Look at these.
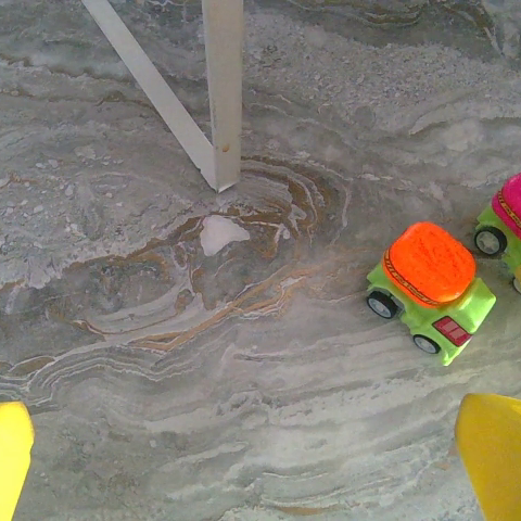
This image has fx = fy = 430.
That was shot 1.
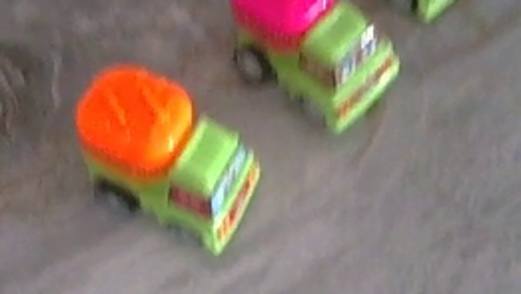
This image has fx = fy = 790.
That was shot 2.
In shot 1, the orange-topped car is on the right.
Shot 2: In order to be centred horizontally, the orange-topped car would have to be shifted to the right.
